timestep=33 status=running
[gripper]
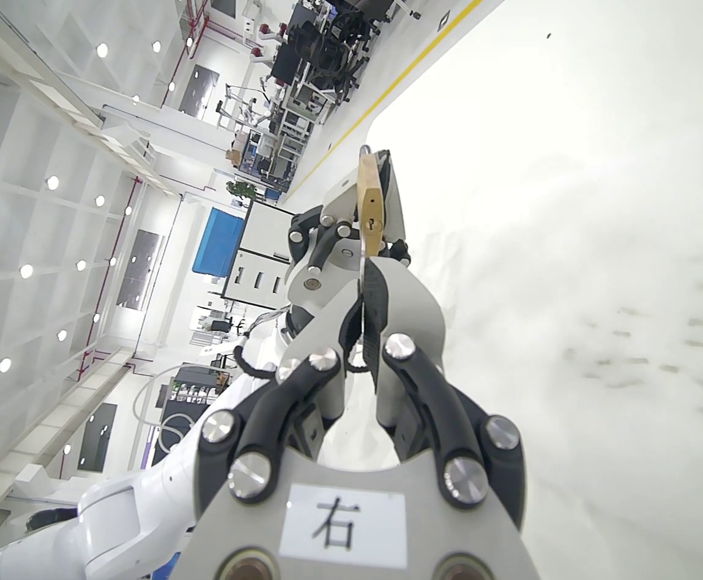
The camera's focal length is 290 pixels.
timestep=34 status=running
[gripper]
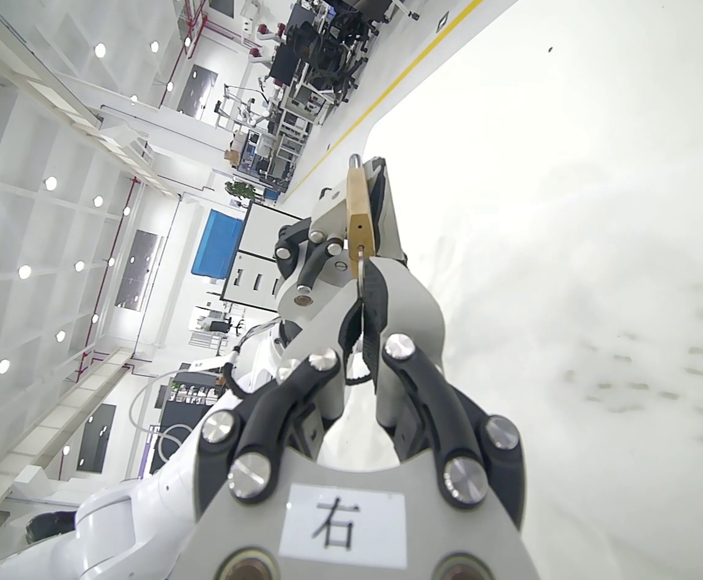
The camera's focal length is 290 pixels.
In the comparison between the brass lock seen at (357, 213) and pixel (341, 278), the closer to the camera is the brass lock seen at (357, 213).
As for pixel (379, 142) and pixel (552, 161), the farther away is pixel (379, 142).
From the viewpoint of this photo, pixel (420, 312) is 3.8 inches away.
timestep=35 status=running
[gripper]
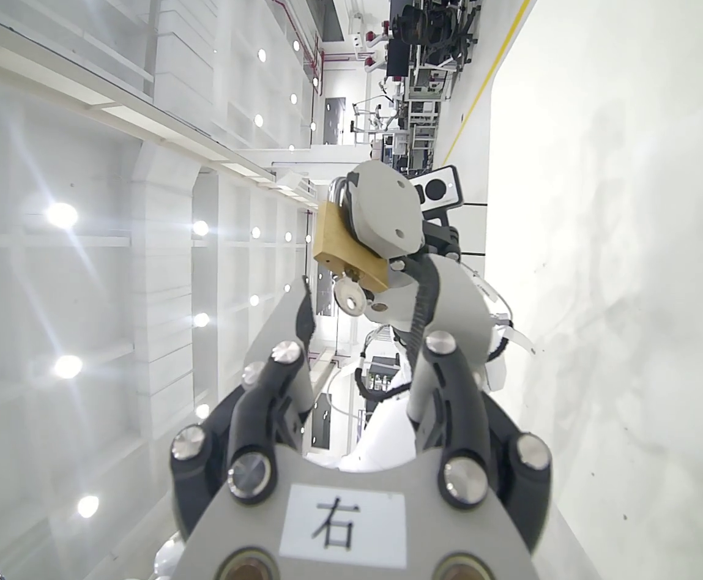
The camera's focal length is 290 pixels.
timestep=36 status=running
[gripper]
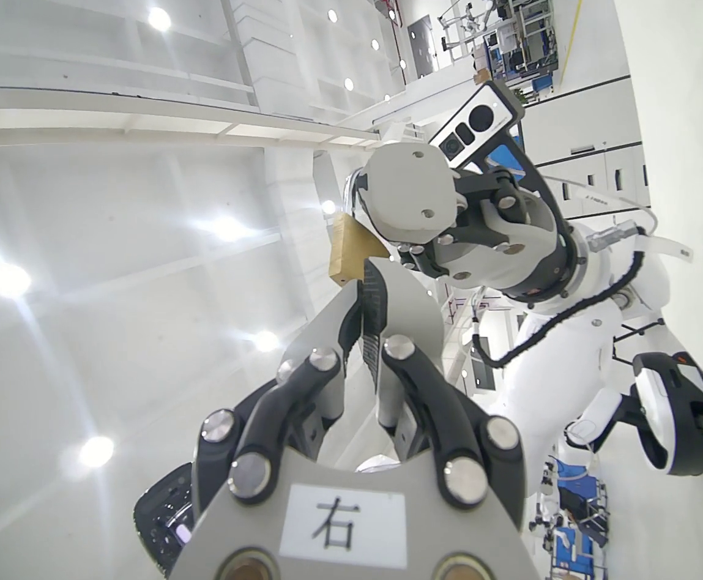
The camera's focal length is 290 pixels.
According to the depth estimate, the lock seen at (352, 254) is 6.0 inches from the camera.
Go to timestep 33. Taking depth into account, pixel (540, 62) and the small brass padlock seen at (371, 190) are 8.7 inches apart.
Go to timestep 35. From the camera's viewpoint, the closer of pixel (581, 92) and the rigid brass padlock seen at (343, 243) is the rigid brass padlock seen at (343, 243).
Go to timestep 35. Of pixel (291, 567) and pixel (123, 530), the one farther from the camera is pixel (123, 530).
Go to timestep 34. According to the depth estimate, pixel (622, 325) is 5.8 inches from the camera.
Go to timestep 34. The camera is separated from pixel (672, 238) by 5.2 inches.
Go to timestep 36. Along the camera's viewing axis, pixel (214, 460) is 2.7 inches out.
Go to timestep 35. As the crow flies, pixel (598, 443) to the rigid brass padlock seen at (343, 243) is 11.6 inches.
